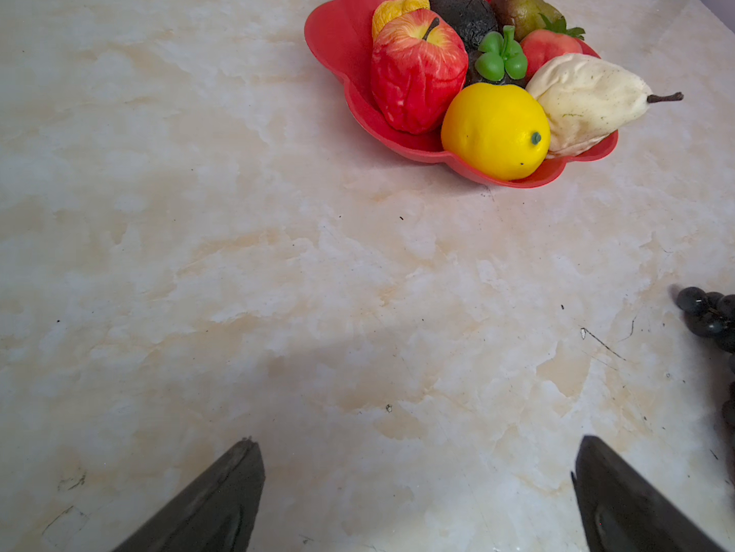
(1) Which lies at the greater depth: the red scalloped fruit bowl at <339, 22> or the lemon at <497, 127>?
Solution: the red scalloped fruit bowl
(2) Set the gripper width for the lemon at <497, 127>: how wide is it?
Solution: approx. 7.0cm
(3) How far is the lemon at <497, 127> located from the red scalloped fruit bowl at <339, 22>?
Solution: approx. 15.4cm
